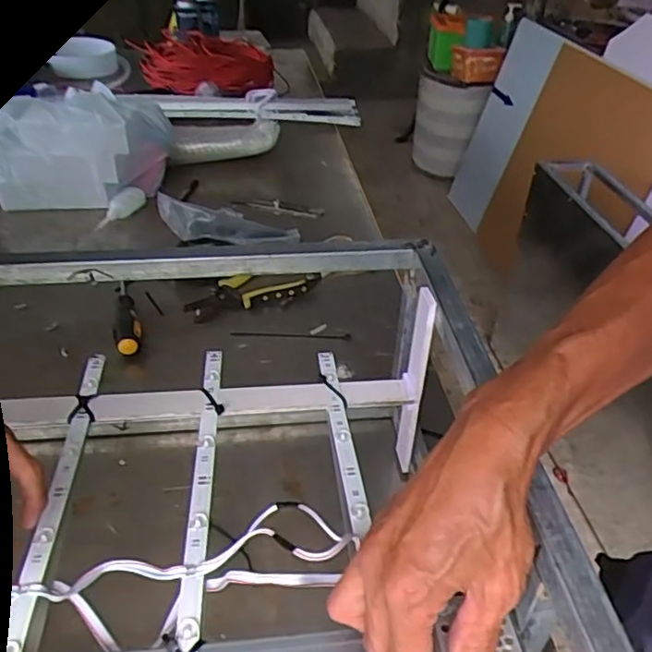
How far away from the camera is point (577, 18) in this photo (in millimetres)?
2086

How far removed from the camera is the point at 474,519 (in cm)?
29.1

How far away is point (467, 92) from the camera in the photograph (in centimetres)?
251.0

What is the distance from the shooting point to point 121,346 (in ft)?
2.294

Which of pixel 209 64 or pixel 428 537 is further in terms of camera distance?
pixel 209 64

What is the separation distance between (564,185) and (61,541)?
1.323 m

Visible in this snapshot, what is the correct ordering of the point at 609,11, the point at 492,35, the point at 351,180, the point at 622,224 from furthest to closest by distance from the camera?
1. the point at 492,35
2. the point at 609,11
3. the point at 622,224
4. the point at 351,180

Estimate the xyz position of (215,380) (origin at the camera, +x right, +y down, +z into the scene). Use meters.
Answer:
(-0.096, 0.048, 0.538)

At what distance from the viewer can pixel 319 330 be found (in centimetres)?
76.9

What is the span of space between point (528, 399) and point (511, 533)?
0.212ft

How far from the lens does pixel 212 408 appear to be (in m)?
0.515

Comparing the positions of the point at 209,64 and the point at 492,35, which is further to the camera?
the point at 492,35

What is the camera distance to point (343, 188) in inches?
45.04

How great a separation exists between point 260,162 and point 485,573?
97.0 centimetres

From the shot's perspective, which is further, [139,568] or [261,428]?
[261,428]

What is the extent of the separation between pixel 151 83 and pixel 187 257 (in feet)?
3.349

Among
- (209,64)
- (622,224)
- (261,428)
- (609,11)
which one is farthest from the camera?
(609,11)

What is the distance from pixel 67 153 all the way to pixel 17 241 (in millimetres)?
155

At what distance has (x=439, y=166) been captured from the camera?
2800 millimetres

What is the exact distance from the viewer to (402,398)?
53.7cm

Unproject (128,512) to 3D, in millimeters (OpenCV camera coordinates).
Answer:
(-177, 167, 556)

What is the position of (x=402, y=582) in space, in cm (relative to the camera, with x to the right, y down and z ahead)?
(3.5, 11.8, 28.6)

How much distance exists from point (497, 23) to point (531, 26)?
368 mm
